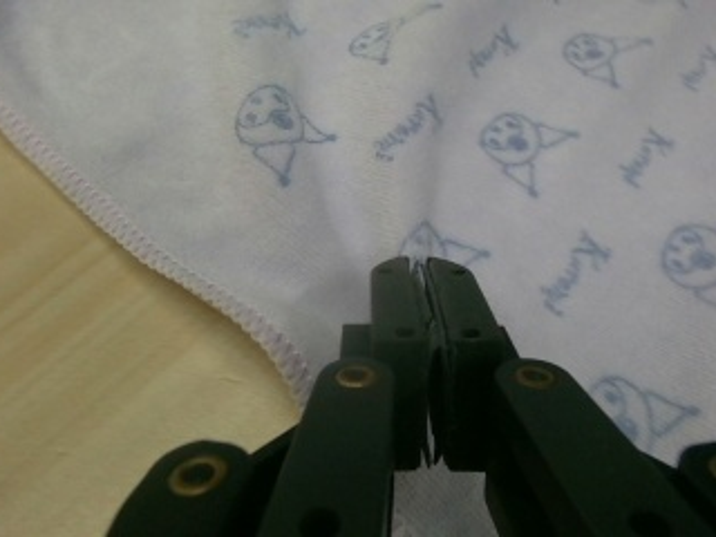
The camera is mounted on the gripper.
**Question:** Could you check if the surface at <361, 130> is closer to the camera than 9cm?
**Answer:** No

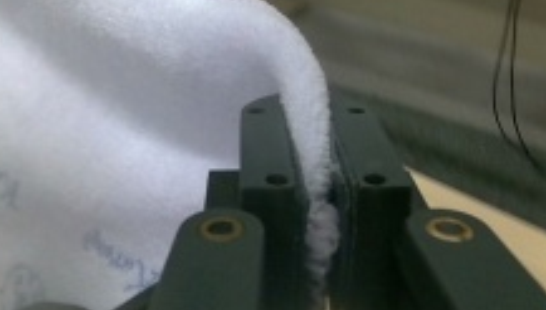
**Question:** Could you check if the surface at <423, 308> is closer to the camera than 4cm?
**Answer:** No

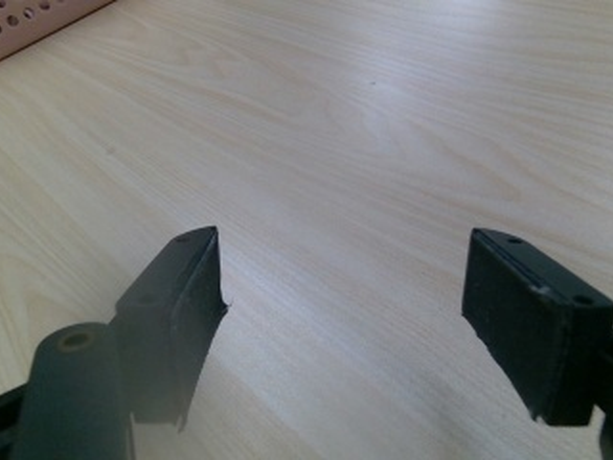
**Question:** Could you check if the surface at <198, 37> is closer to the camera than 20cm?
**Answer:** No

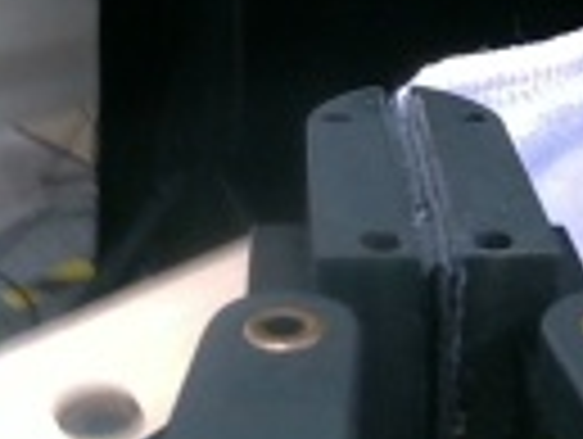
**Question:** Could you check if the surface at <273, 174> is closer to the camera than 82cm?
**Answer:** No

